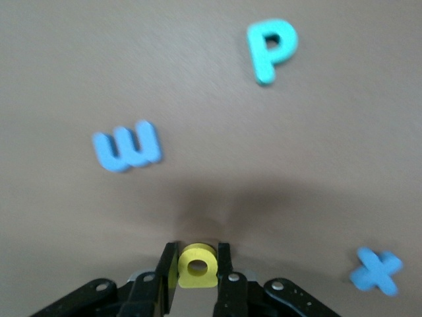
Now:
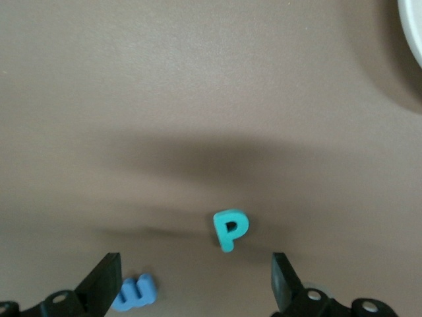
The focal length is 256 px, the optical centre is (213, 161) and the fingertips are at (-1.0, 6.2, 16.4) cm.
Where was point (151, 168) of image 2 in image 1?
out of view
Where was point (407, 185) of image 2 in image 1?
out of view
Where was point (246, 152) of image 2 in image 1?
out of view
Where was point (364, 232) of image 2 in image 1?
out of view
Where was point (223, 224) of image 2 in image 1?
[260, 37]
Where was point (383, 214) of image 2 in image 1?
out of view
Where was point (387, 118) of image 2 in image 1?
out of view
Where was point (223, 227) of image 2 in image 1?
[261, 41]
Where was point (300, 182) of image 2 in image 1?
out of view
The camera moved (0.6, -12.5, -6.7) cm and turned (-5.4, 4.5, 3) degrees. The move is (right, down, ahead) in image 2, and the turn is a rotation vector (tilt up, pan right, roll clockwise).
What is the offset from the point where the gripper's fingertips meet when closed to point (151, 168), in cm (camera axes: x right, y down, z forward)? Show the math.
In image 1: out of view, so can't triangulate
Depth: about 19.3 cm
Right of the camera = (x - centre x) * depth / focal length = (151 - 213) * 19.3 / 256 = -4.7 cm
Down from the camera = (y - centre y) * depth / focal length = (168 - 161) * 19.3 / 256 = 0.5 cm
Offset = (right, down, depth) - fingertips = (-4.7, 0.5, 19.3) - (-1.0, 6.2, 16.4) = (-3.7, -5.7, 2.9) cm
Between the fingers? no
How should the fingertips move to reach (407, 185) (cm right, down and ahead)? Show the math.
In image 1: out of view, so can't triangulate
Depth: about 20.1 cm
Right of the camera: about 15.5 cm
Down from the camera: about 1.9 cm
Offset = (right, down, depth) - fingertips = (15.5, 1.9, 20.1) - (-1.0, 6.2, 16.4) = (16.5, -4.3, 3.7) cm
Between the fingers? no
